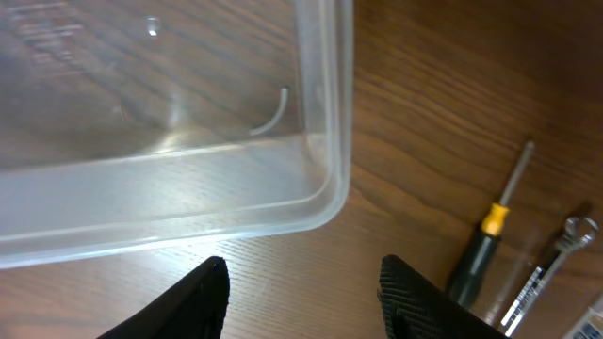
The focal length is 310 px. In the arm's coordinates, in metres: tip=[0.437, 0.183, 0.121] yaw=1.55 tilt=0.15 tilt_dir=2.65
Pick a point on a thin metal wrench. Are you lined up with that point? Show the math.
Thin metal wrench: pixel (570, 241)
Where the gripper would land: (287, 164)
Offset right in the image: about 0.234 m
Offset up in the image: about -0.070 m
Image right, in the arm's axes = (cos(yaw), sin(yaw)) = (cos(1.55), sin(1.55)) = (0.021, 1.000)
Image up, in the arm's axes = (-sin(yaw), cos(yaw)) = (-1.000, 0.021)
Move = offset right * image right + offset up * image up = 0.234 * (0.021, 1.000) + (-0.070) * (-1.000, 0.021) = (0.075, 0.233) m
Target = tip + move = (0.437, 0.183) + (0.075, 0.233) = (0.512, 0.416) m
Length of the move = sqrt(0.075^2 + 0.233^2) = 0.245 m
Lined up (within 0.02 m)? 0.245 >= 0.02, so no
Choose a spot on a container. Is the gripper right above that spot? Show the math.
Container: pixel (176, 98)
Where the gripper would land: (287, 164)
Offset right in the image: about -0.072 m
Offset up in the image: about 0.047 m
Image right, in the arm's axes = (cos(yaw), sin(yaw)) = (cos(1.55), sin(1.55)) = (0.021, 1.000)
Image up, in the arm's axes = (-sin(yaw), cos(yaw)) = (-1.000, 0.021)
Move = offset right * image right + offset up * image up = -0.072 * (0.021, 1.000) + 0.047 * (-1.000, 0.021) = (-0.049, -0.071) m
Target = tip + move = (0.437, 0.183) + (-0.049, -0.071) = (0.388, 0.112) m
Length of the move = sqrt((-0.049)^2 + (-0.071)^2) = 0.086 m
Lined up (within 0.02 m)? 0.086 >= 0.02, so no
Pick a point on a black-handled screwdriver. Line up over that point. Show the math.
Black-handled screwdriver: pixel (464, 286)
Where the gripper would land: (287, 164)
Offset right in the image: about 0.139 m
Offset up in the image: about -0.100 m
Image right, in the arm's axes = (cos(yaw), sin(yaw)) = (cos(1.55), sin(1.55)) = (0.021, 1.000)
Image up, in the arm's axes = (-sin(yaw), cos(yaw)) = (-1.000, 0.021)
Move = offset right * image right + offset up * image up = 0.139 * (0.021, 1.000) + (-0.100) * (-1.000, 0.021) = (0.103, 0.137) m
Target = tip + move = (0.437, 0.183) + (0.103, 0.137) = (0.540, 0.320) m
Length of the move = sqrt(0.103^2 + 0.137^2) = 0.171 m
Already lined up (within 0.02 m)? 0.171 >= 0.02, so no
